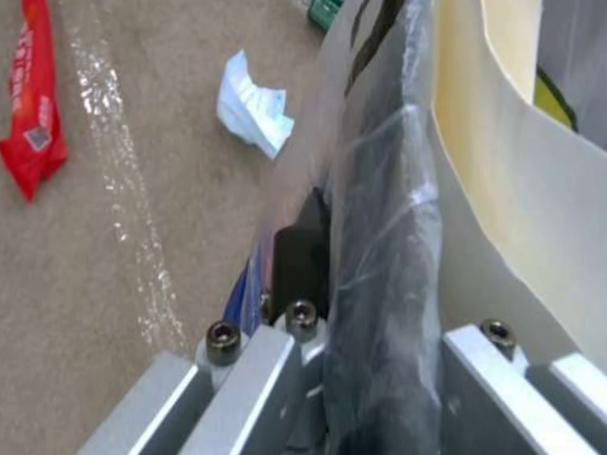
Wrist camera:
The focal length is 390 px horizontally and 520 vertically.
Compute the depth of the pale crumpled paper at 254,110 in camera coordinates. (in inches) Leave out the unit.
20.6
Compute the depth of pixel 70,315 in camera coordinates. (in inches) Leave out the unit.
15.8
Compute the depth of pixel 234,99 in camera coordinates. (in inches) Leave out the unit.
18.9
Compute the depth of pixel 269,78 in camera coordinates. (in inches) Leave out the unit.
22.5
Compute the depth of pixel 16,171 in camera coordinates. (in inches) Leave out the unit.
16.0
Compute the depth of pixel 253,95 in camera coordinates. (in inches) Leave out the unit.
21.5
